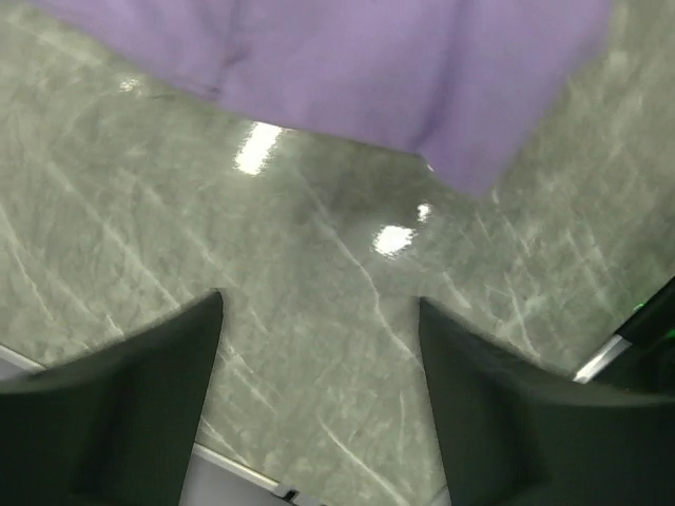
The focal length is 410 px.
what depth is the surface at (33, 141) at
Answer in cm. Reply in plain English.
The depth of the surface at (33, 141) is 21.2 centimeters.
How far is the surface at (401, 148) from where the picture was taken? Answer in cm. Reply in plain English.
Measured from the camera, the surface at (401, 148) is 20.1 centimeters away.
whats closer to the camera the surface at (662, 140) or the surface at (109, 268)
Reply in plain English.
Between the surface at (662, 140) and the surface at (109, 268), the one closer to the camera is the surface at (662, 140).
